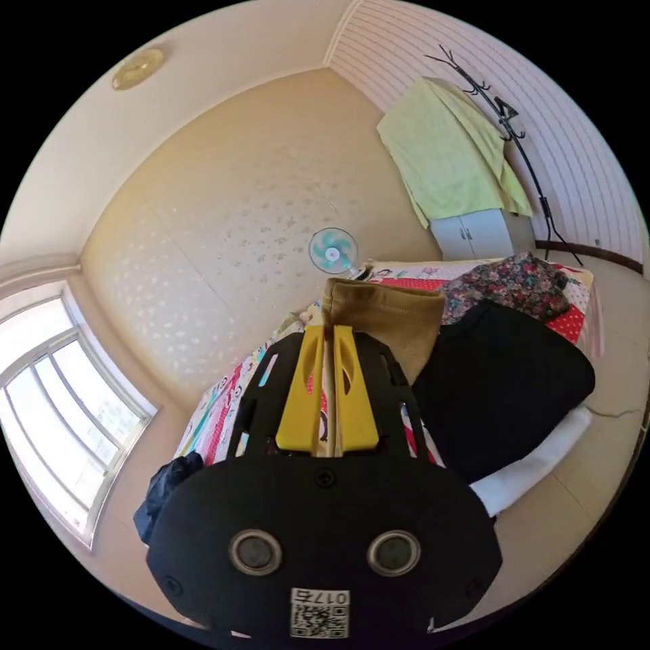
[request] Quick one: depth of the spot at column 221, row 273, in metres? Reply in plain English.
[reply] The scene depth at the spot at column 221, row 273 is 1.50 m.
[request] how far is it the spot at column 258, row 276 to the spot at column 383, row 195
In metres, please. Reply in plain English.
[reply] The 3D distance between the spot at column 258, row 276 and the spot at column 383, row 195 comes to 1.44 m.
[request] Judging from the image, how far is the spot at column 186, row 195 from the spot at column 241, row 363, in metres? Reply in plain English.
[reply] As the crow flies, the spot at column 186, row 195 to the spot at column 241, row 363 is 1.69 m.
[request] How far away does the spot at column 258, row 276 sit from the point where this was shot, in metres? Reply in plain English.
[reply] Measured from the camera, the spot at column 258, row 276 is 1.57 m away.
[request] the depth at the spot at column 288, row 322, in metres? Reply in plain English.
[reply] In this image, the depth of the spot at column 288, row 322 is roughly 1.50 m.
[request] Distance of the spot at column 221, row 273 relative to the spot at column 230, row 256, in metres? Reply in plain English.
[reply] Measured point to point, the spot at column 230, row 256 and the spot at column 221, row 273 are 0.17 m apart.
